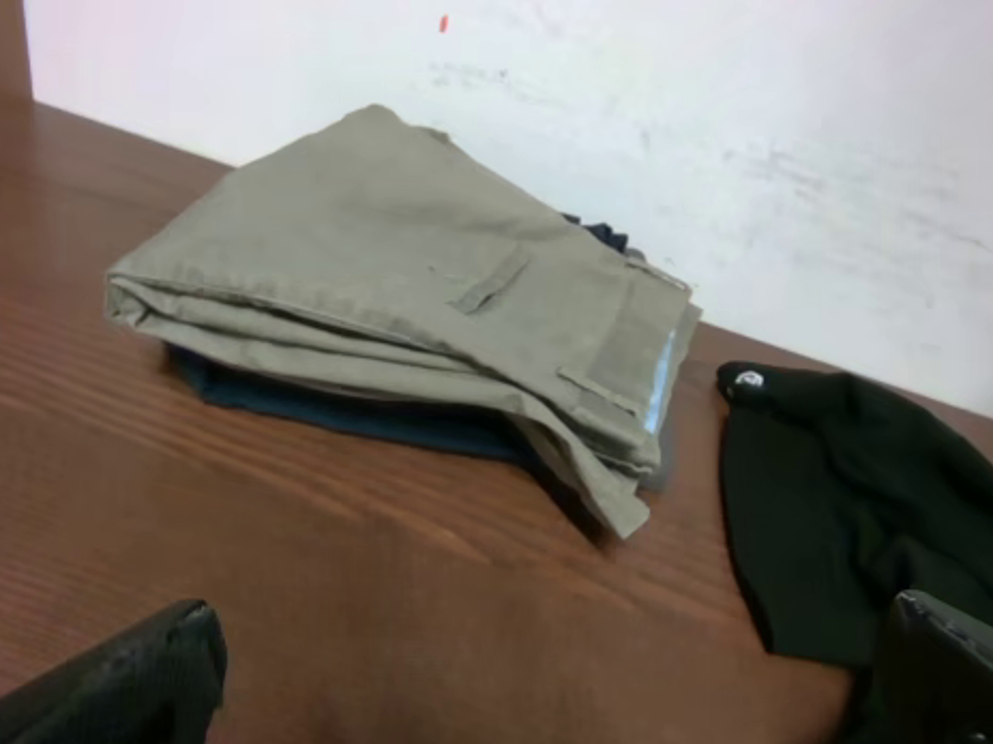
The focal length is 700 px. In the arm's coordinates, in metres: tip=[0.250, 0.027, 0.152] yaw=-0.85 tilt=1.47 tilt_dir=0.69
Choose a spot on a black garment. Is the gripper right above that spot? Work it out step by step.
Black garment: at (873, 511)
Going straight down, the gripper lands: below the picture
Error right in the picture ≈ 0.245 m
Error up in the picture ≈ 0.250 m
Picture right, in the arm's axes = (cos(yaw), sin(yaw)) = (cos(-0.85), sin(-0.85)) = (0.660, -0.751)
Picture up, in the arm's axes = (-sin(yaw), cos(yaw)) = (0.751, 0.660)
Move = error right × picture right + error up × picture up = 0.245 × (0.660, -0.751) + 0.250 × (0.751, 0.660) = (0.349, -0.019) m
New position = tip + move = (0.250, 0.027) + (0.349, -0.019) = (0.599, 0.008) m
Length of the move = √(0.349² + (-0.019)²) = 0.350 m
Lined up (within 0.02 m)? 0.350 ≥ 0.02, so no
